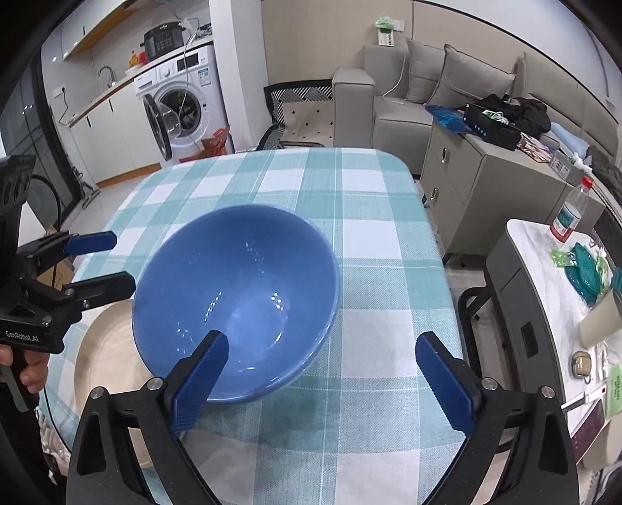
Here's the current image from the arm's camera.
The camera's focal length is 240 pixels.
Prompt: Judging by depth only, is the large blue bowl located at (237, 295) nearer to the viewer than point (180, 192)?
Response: Yes

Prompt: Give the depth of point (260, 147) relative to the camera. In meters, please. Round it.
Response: About 1.37 meters

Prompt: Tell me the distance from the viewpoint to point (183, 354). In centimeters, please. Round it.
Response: About 16 centimeters

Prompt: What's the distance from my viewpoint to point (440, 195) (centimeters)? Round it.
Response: About 74 centimeters

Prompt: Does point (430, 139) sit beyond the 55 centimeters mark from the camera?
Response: Yes

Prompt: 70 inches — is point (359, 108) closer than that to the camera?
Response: Yes

